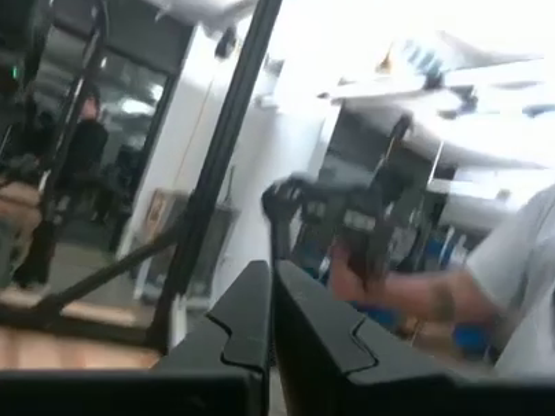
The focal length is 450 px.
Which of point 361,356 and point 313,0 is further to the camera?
point 313,0

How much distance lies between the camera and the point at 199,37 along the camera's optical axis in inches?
175.49

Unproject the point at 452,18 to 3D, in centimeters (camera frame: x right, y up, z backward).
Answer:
(122.6, 133.6, -320.7)

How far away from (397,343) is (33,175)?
2.73 m

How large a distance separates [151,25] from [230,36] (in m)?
0.83

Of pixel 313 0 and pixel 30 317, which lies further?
pixel 313 0

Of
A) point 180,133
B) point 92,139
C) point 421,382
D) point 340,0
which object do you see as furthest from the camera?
point 180,133

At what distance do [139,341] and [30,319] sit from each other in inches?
7.32

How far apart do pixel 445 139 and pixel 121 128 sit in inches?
135.04

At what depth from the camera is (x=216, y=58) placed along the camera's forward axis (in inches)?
176.66

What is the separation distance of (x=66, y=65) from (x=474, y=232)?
13.796 ft

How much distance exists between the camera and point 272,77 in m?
4.24

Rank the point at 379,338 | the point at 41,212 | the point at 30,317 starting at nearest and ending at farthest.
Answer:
1. the point at 379,338
2. the point at 30,317
3. the point at 41,212

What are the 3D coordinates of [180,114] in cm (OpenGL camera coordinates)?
(-98.8, 94.9, -444.2)

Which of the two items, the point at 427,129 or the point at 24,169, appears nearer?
the point at 24,169

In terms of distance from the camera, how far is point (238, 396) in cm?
3.5

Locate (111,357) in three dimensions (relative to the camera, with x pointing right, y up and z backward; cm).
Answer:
(-26.5, -24.0, -69.3)

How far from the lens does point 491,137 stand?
15.102 ft

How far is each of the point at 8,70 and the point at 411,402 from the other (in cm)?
56.4

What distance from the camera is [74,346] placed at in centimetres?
68.4

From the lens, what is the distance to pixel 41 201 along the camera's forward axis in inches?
84.84

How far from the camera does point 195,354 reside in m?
0.06

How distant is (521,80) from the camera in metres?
2.36
